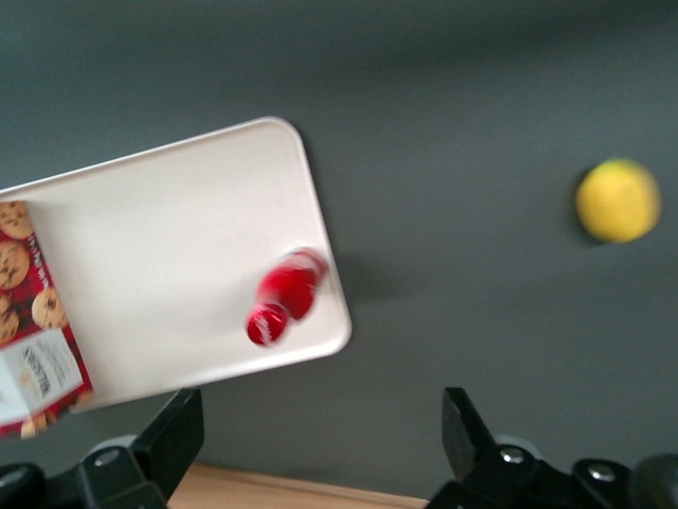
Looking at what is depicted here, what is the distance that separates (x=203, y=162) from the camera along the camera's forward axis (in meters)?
0.436

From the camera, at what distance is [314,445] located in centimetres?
49.6

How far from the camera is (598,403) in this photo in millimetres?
490

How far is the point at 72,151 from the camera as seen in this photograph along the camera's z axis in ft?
1.430

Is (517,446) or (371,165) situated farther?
(371,165)

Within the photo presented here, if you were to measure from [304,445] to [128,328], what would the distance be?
0.821 feet

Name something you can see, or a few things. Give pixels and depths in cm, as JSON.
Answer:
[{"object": "tray", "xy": [159, 255], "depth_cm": 45.2}]

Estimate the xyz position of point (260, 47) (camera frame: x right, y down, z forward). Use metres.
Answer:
(-0.086, -0.215, 0.419)

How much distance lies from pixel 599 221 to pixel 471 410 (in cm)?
37.9

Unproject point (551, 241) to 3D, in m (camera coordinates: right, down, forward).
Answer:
(0.232, -0.016, 0.454)

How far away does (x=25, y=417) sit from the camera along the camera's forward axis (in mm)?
377

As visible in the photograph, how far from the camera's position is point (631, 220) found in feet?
1.305

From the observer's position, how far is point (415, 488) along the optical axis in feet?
1.667

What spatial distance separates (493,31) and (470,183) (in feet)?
0.512

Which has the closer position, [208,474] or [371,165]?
[371,165]

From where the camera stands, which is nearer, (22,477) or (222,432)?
(22,477)

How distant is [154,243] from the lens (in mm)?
450

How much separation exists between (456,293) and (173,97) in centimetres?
37.4
